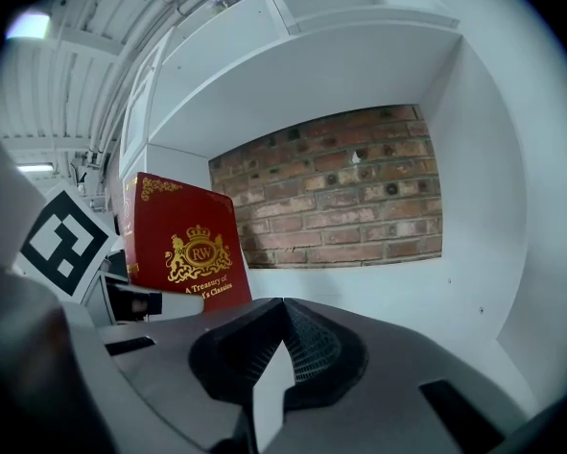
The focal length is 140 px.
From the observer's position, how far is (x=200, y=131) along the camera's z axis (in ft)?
1.031

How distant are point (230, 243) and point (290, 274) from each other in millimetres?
263

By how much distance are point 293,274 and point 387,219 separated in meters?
0.337

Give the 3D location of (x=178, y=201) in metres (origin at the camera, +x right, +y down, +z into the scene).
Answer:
(-0.146, -0.037, 0.176)

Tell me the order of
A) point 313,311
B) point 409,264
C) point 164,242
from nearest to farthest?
point 313,311 → point 164,242 → point 409,264

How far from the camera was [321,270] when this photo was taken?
0.416 meters

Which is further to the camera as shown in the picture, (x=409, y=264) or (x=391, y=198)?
(x=391, y=198)

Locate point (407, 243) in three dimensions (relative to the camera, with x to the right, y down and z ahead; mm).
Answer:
(380, 49, 365)

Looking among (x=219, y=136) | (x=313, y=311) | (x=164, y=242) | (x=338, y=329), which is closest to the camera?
(x=338, y=329)

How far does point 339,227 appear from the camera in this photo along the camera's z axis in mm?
436

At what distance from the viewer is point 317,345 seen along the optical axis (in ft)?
0.216

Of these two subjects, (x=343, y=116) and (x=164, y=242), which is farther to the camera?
(x=343, y=116)

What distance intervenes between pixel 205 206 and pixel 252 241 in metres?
0.356

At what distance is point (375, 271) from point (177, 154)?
0.679 m

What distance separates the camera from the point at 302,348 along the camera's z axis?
7.7cm

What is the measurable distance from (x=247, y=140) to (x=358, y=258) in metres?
0.519

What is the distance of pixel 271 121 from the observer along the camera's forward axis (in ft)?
1.122

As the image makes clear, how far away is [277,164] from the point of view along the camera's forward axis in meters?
0.477

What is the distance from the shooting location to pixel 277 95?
24.6cm

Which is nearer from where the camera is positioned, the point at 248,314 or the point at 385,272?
the point at 248,314

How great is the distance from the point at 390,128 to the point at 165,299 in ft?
2.029

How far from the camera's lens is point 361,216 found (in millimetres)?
407

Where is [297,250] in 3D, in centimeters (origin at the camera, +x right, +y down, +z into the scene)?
(5.0, 8.3, 49.7)
